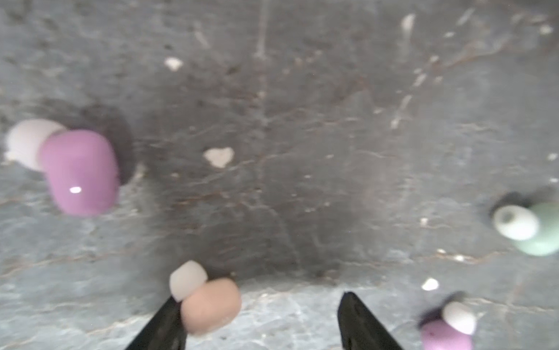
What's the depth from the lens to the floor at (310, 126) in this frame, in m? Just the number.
0.076
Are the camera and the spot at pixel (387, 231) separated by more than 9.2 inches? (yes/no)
No.
